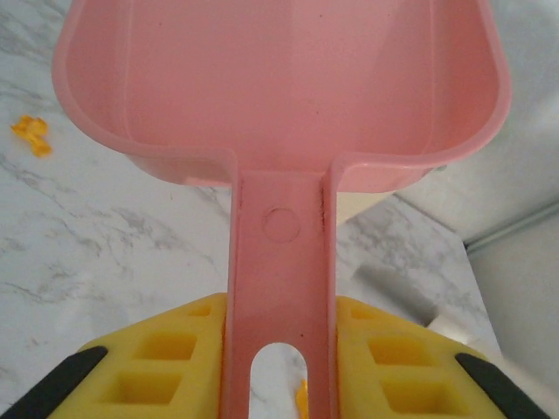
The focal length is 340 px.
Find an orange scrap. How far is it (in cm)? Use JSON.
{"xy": [31, 133], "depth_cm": 36.6}
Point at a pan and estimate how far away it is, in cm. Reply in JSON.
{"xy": [279, 87], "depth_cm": 13.1}
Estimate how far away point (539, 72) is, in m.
0.582
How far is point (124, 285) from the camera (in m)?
0.353
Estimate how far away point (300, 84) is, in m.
0.131
